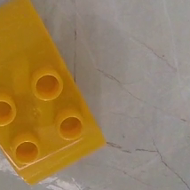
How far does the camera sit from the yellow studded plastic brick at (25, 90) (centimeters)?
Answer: 10.5 cm
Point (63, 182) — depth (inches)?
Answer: 5.7 in
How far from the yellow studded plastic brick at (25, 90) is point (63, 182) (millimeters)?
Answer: 55 mm
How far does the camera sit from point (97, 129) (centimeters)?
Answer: 11.8 cm
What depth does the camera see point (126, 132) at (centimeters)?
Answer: 14.4 cm
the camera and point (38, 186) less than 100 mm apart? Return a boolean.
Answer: false
